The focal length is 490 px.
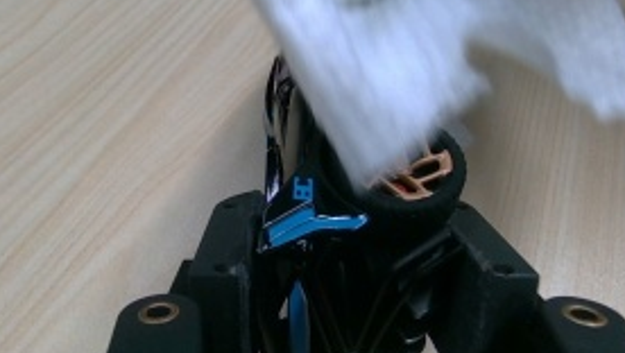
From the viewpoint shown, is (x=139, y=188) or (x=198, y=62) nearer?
(x=139, y=188)

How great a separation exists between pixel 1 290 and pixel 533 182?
6.53 inches

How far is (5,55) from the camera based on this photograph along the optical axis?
204 millimetres

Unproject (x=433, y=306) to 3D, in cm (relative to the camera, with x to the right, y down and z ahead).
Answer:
(2.0, 2.2, 8.3)

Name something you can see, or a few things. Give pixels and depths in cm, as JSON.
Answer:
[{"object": "small black toy", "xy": [315, 225], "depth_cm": 8.2}, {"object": "white wipe", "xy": [449, 30], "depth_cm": 8.9}]

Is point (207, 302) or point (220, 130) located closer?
point (207, 302)

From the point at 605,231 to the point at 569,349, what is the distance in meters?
0.105

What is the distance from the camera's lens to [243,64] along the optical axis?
20.0 cm

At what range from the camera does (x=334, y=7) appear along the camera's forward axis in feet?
0.282

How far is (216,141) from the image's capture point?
0.173 metres

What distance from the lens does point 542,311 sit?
0.229 ft

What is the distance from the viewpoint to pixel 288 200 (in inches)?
3.35

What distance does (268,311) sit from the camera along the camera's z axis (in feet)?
0.276

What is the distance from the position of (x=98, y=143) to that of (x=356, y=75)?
122mm

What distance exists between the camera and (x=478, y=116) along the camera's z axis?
0.182 meters

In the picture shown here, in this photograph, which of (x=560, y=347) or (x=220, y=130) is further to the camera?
(x=220, y=130)

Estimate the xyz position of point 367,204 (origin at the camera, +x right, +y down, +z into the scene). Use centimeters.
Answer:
(0.9, 0.5, 7.9)

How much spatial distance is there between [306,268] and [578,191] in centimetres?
11.6
